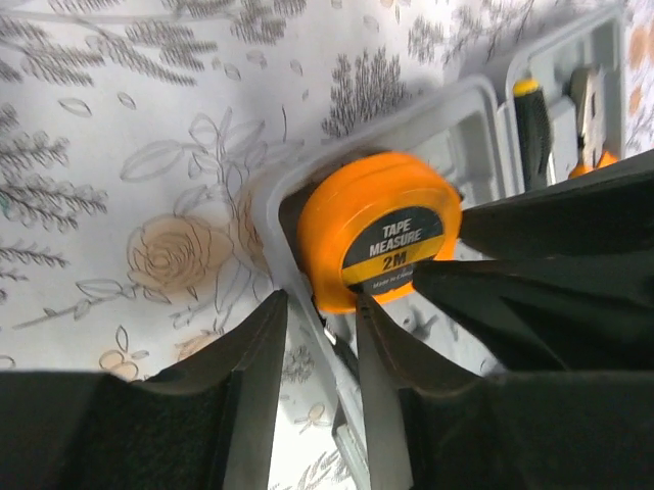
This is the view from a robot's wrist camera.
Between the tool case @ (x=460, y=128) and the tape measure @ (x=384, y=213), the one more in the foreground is the tape measure.
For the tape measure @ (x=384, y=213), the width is 5.8 centimeters.
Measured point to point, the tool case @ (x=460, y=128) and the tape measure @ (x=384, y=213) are 7.4 centimeters apart.
